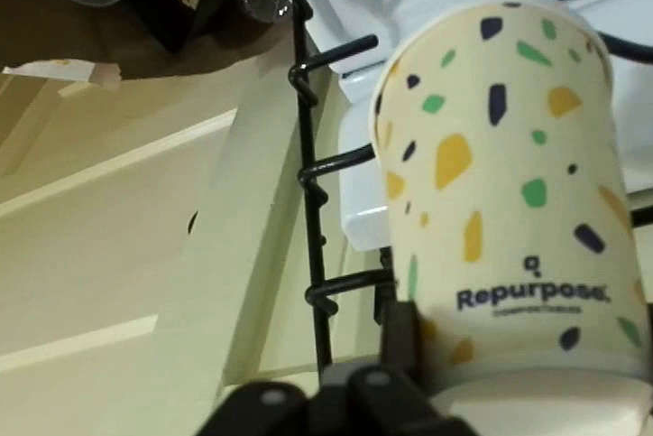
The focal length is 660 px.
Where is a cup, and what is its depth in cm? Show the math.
Position in the image: (490, 121)
Edges: (394, 254), (630, 218)
Apparent span = √((630 − 394)² + (254 − 218)²) = 239 px
Physical span ≈ 6.1 cm
Distance = focal length × physical span ÷ apparent span = 660 × 6.1 ÷ 239 = 16.8 cm
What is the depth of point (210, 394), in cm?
44.1
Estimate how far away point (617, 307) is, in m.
0.148
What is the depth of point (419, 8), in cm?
41.6
